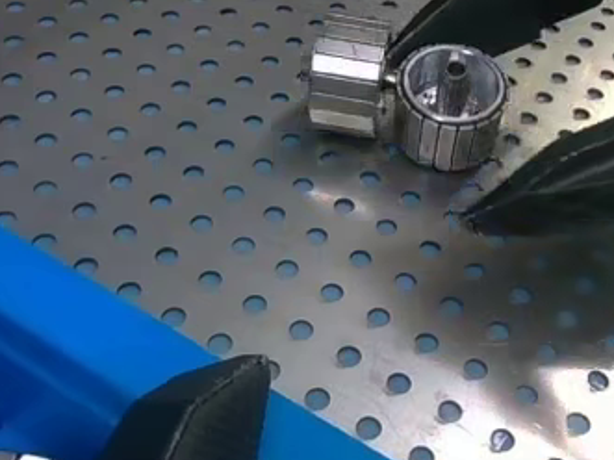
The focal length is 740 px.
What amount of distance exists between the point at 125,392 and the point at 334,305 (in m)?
0.089

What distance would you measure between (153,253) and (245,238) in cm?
2.6

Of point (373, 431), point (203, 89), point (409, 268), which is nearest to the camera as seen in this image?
point (373, 431)

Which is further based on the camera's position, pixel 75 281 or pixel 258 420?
pixel 75 281

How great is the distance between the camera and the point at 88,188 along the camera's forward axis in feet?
0.744

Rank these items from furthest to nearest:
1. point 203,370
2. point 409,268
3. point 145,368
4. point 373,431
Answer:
1. point 409,268
2. point 373,431
3. point 145,368
4. point 203,370

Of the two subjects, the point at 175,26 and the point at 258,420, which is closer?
the point at 258,420

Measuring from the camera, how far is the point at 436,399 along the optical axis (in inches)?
6.99

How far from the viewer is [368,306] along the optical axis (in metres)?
0.197

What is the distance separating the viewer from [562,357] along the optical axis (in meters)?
0.186

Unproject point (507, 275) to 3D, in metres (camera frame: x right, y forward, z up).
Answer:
(0.058, 0.205, -0.013)

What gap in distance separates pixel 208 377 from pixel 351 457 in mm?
28

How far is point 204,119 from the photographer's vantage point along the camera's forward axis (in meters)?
0.248

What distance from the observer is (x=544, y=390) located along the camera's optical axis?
17.9 centimetres

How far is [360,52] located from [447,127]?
34mm

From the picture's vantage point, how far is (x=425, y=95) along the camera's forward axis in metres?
0.228

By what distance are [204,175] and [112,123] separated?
1.50 inches

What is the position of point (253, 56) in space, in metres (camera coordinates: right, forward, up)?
(-0.018, 0.272, 0.061)

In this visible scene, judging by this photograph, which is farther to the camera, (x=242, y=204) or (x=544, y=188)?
(x=242, y=204)

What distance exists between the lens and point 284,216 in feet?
0.722

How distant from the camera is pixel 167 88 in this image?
259 mm

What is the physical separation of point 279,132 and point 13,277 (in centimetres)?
12.7

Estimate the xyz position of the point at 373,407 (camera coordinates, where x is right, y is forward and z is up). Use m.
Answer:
(0.016, 0.177, -0.044)
